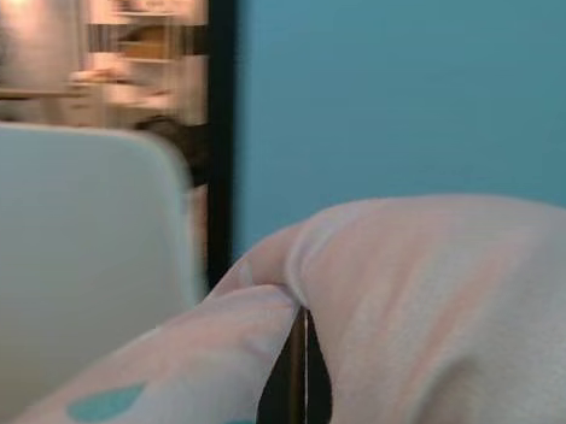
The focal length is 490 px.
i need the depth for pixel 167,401 From where the picture was taken, pixel 167,401 is about 9.0 centimeters away.
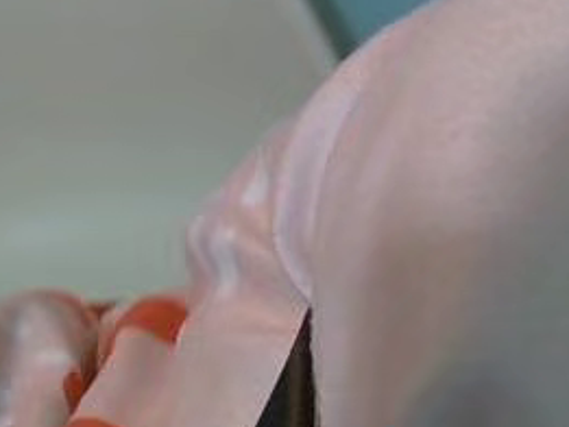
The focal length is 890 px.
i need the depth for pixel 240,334 From where the picture was taken, pixel 240,334 is about 12.1 centimeters away.
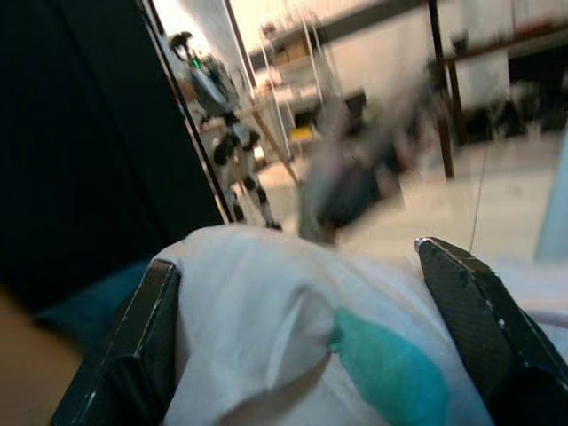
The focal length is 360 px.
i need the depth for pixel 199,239 From where the picture was taken, pixel 199,239 is about 9.7 centimeters away.
